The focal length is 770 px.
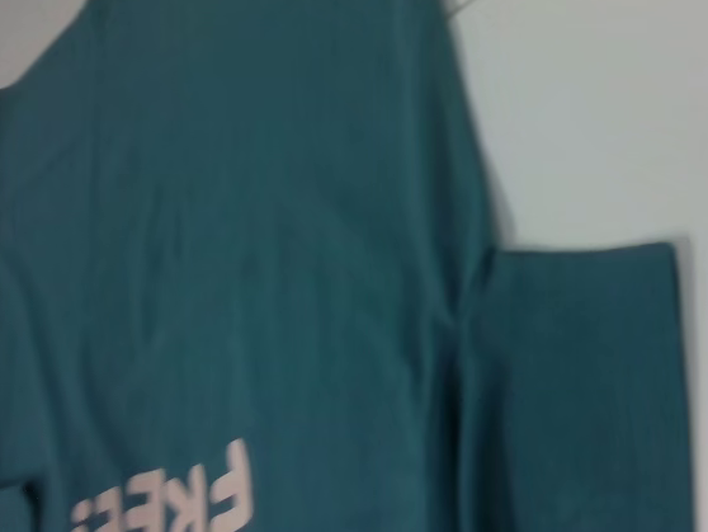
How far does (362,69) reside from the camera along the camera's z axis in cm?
44.1

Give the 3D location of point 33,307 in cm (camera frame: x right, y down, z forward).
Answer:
(-26.2, 3.4, 63.9)

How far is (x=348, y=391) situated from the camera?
0.381 meters

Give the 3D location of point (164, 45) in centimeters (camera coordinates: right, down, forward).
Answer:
(-14.8, -17.3, 61.0)

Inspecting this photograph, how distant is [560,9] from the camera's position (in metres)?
0.360

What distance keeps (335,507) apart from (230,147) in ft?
0.832

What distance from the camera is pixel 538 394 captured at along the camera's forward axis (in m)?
0.314

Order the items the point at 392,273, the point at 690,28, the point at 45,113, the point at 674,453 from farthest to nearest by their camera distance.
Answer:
1. the point at 45,113
2. the point at 392,273
3. the point at 690,28
4. the point at 674,453

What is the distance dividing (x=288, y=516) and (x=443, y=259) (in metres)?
0.150

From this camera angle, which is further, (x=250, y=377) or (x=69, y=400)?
(x=69, y=400)

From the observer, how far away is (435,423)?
33.6 centimetres

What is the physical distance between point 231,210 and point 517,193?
0.209 metres

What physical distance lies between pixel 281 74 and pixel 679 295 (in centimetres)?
29.9

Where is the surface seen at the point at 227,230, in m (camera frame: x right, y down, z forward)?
(-0.080, -0.023, 0.489)

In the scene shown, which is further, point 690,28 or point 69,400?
point 69,400

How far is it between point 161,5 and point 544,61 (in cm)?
38.5

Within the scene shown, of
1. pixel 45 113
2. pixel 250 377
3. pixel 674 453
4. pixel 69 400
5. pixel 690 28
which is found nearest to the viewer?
pixel 674 453

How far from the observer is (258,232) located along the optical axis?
466mm

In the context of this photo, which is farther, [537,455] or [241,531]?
[241,531]

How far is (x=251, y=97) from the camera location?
509mm

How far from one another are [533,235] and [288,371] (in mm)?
156

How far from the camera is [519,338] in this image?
32.6cm

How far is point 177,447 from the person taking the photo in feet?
1.524
